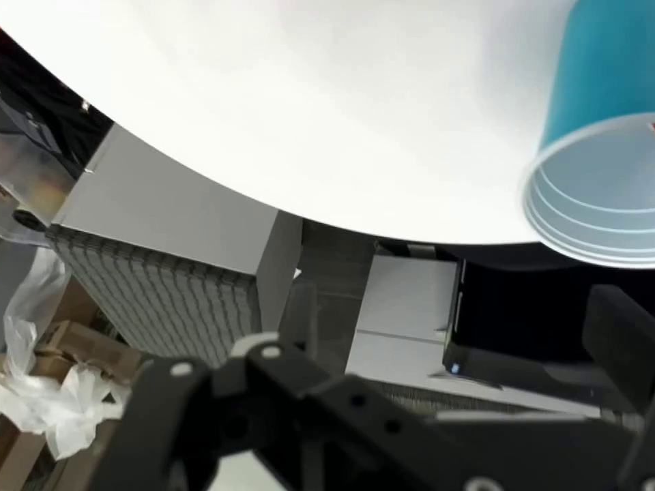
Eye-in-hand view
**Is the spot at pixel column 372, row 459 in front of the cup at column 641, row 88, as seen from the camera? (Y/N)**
Y

